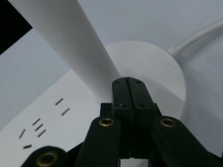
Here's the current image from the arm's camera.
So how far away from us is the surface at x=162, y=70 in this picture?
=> About 13.4 cm from the camera.
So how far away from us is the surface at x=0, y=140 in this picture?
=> About 15.3 cm from the camera.
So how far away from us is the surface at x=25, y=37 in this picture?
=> About 28.8 cm from the camera.
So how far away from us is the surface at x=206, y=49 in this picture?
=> About 16.4 cm from the camera.
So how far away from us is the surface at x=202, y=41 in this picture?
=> About 17.0 cm from the camera.
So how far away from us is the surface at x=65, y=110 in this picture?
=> About 14.5 cm from the camera.
